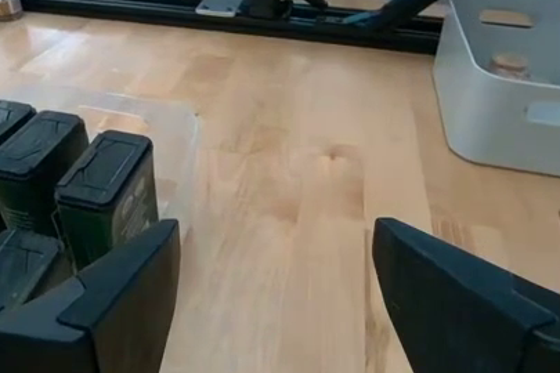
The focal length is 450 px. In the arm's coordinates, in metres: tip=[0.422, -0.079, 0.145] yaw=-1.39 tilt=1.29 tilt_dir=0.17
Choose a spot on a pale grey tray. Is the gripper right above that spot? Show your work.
Pale grey tray: at (533, 120)
Where the gripper would land: below the picture
Error right in the picture ~ 0.216 m
Error up in the picture ~ 0.210 m
Picture right, in the arm's axes = (cos(yaw), sin(yaw)) = (cos(-1.39), sin(-1.39)) = (0.180, -0.984)
Picture up, in the arm's axes = (-sin(yaw), cos(yaw)) = (0.984, 0.180)
Move = error right * picture right + error up * picture up = 0.216 * (0.180, -0.984) + 0.210 * (0.984, 0.180) = (0.246, -0.175) m
Target = tip + move = (0.422, -0.079) + (0.246, -0.175) = (0.668, -0.254) m
Length of the move = sqrt(0.246**2 + (-0.175)**2) = 0.302 m
Lined up (within 0.02 m)? 0.302 >= 0.02, so no
